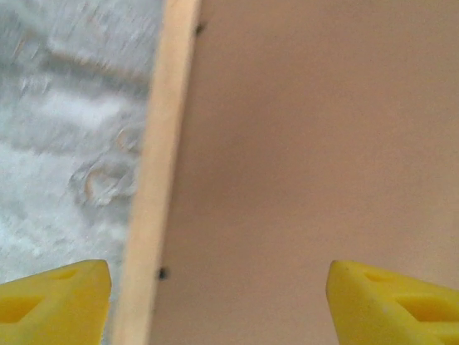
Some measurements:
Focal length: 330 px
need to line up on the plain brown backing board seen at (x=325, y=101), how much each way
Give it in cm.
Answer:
right 5.9, up 2.1
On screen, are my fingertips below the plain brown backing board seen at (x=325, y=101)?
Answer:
yes
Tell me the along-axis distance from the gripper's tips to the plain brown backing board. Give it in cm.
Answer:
10.7
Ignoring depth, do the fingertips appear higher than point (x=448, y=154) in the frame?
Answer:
no
